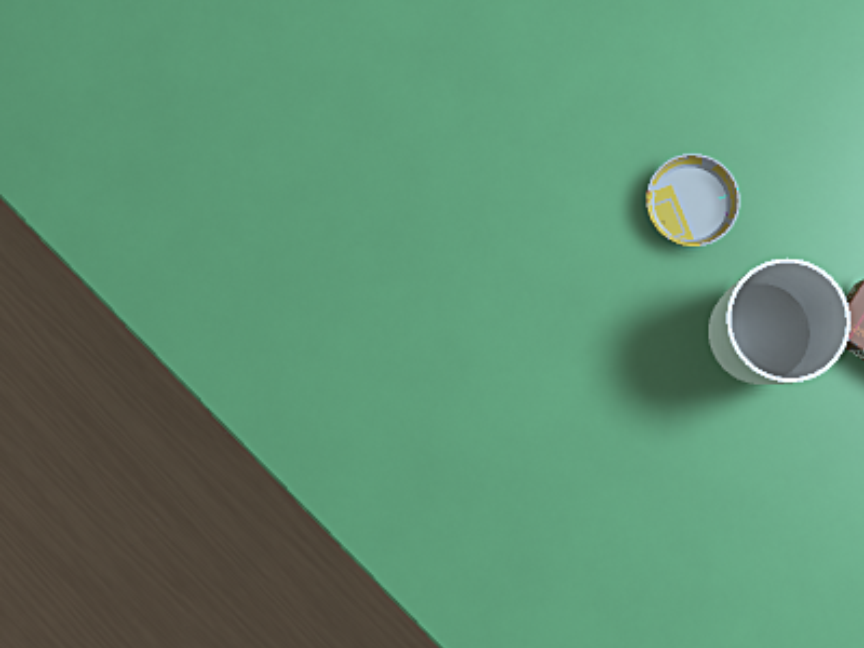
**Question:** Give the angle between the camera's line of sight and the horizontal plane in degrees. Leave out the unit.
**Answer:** 84

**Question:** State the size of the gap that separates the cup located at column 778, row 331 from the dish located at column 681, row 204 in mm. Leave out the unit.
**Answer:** 30

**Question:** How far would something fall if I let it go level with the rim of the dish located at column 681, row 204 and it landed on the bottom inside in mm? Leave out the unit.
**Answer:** 13

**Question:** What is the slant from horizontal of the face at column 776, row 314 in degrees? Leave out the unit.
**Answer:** 0

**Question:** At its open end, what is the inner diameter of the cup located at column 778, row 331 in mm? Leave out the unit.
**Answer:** 65

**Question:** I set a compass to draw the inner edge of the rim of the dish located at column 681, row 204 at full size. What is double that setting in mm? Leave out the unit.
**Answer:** 56

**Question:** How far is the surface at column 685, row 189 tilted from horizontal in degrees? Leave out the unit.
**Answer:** 0

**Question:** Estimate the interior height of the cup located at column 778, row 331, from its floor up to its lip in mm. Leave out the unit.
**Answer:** 85

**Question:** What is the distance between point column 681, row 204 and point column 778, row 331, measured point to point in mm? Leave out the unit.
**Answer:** 101

